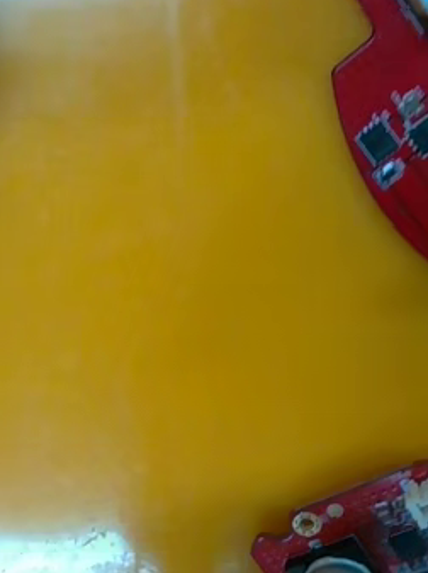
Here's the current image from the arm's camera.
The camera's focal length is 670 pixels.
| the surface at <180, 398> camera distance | 137 mm |
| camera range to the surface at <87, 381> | 136 mm |
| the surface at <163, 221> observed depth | 127 mm |
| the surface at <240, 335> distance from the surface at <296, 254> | 20 mm |
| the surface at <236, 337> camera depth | 132 mm |
